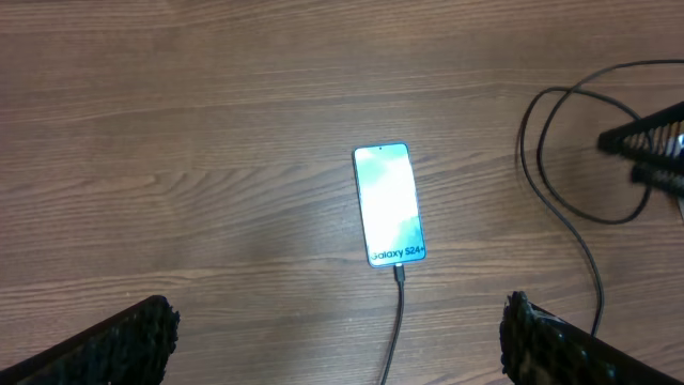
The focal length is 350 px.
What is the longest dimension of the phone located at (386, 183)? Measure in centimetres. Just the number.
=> 15.6
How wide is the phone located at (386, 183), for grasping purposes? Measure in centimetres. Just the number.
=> 7.4
